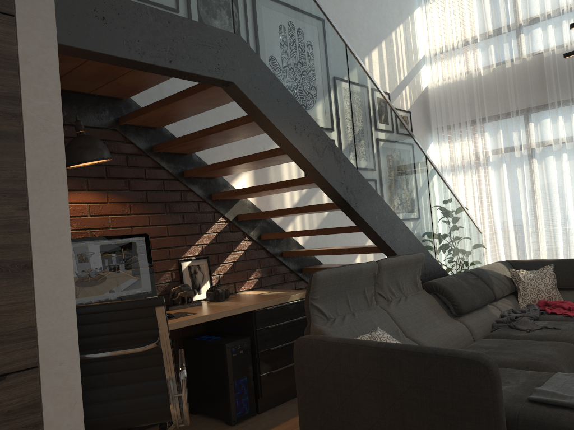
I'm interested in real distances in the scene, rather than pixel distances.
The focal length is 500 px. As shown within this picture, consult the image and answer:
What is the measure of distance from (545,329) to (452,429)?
168 centimetres

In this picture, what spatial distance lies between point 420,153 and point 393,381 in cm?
236

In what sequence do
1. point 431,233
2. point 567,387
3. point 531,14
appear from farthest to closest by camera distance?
point 531,14, point 431,233, point 567,387

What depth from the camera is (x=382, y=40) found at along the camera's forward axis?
613cm

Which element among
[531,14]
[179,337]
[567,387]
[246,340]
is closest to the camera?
[567,387]

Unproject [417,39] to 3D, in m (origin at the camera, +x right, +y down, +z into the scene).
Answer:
(1.81, -2.43, 6.87)

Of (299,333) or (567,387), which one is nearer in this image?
(567,387)

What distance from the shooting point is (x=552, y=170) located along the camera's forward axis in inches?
233

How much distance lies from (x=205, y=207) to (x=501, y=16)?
4.64 m

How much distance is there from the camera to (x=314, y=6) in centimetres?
321

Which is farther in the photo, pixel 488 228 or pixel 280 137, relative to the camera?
pixel 488 228

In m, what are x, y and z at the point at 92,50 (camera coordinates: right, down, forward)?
(-0.78, -0.66, 2.00)

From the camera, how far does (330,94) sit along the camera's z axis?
3256 mm

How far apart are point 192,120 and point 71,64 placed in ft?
4.11

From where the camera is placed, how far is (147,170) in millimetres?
3528

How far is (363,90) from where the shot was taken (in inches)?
140

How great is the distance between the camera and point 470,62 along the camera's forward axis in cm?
653

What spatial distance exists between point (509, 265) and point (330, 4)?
3274 millimetres

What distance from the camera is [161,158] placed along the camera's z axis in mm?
3604

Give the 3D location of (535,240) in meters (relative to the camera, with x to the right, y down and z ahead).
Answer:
(2.98, 0.31, 5.97)

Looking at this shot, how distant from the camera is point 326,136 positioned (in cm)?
311

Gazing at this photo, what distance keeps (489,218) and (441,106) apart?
1.62 meters

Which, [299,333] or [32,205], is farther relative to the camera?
[299,333]
